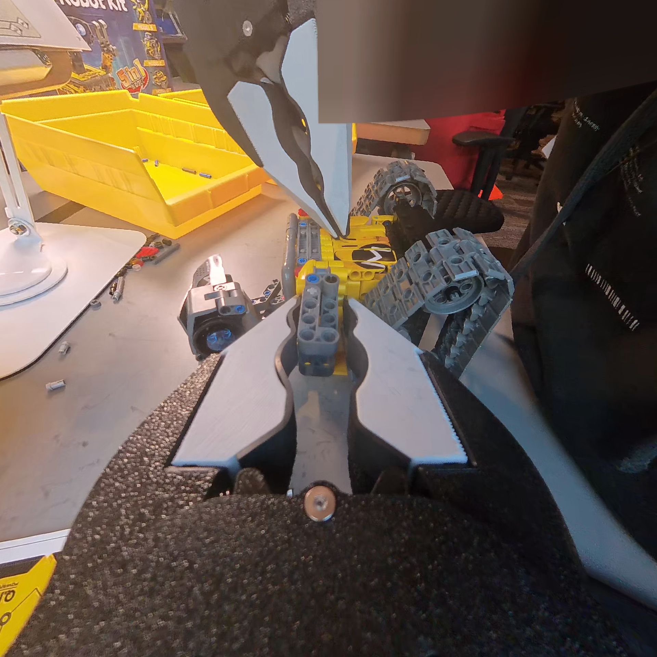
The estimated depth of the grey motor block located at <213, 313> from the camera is 16 cm.
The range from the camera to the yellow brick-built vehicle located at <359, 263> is 17 cm.
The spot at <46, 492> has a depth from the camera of 16 cm.
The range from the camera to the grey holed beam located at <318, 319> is 11 cm.
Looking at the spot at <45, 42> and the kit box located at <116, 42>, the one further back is the kit box located at <116, 42>.
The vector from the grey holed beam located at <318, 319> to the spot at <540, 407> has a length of 22 cm.
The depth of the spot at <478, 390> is 23 cm.
